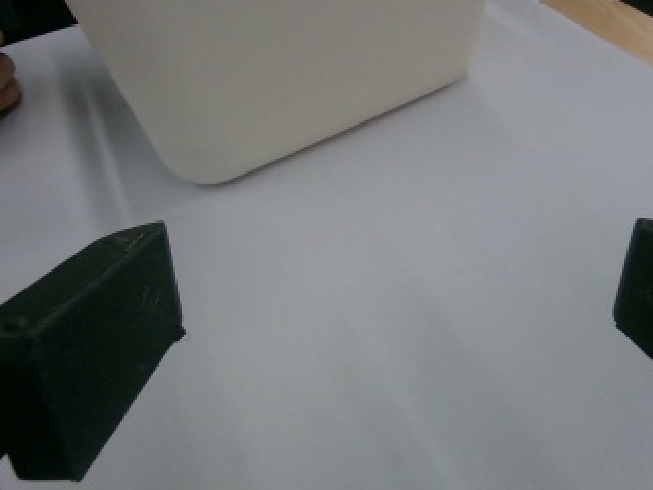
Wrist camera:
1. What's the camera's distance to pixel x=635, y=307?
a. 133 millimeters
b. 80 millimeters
b
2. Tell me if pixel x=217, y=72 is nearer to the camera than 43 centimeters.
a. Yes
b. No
a
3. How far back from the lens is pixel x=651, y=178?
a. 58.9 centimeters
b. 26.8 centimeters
b
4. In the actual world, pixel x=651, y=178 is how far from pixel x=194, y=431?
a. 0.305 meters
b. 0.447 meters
a
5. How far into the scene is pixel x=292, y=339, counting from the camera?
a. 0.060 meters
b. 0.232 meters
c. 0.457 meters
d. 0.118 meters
b
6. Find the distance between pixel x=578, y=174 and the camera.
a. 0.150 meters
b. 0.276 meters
b
